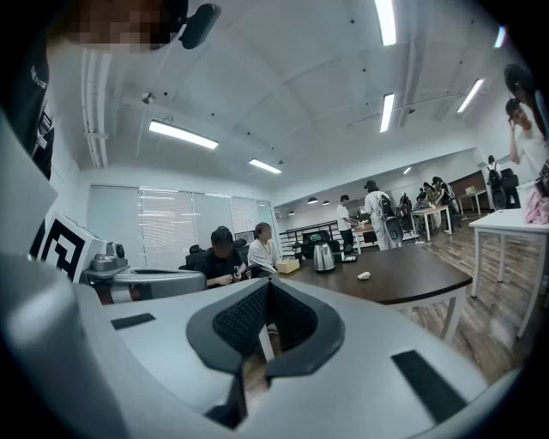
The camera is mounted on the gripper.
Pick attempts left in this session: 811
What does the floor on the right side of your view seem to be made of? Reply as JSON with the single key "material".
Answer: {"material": "wood"}
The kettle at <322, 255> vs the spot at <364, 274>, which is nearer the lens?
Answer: the spot at <364, 274>
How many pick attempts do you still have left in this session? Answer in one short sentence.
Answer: I have 811 pick attempts left.
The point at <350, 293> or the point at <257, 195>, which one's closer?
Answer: the point at <350, 293>
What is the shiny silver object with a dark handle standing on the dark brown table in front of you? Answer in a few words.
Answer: A metal kettle
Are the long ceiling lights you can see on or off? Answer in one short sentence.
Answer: The ceiling lights are on.
